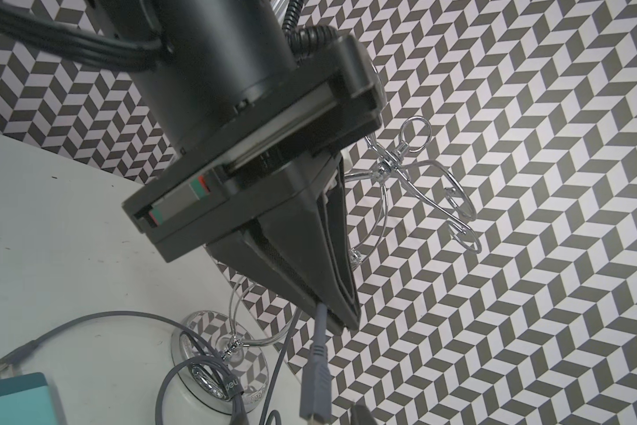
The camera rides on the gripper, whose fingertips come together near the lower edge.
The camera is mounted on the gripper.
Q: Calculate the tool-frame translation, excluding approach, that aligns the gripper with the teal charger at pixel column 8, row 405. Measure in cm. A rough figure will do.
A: left: 19 cm, down: 9 cm
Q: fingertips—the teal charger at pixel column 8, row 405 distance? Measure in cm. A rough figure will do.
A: 22 cm
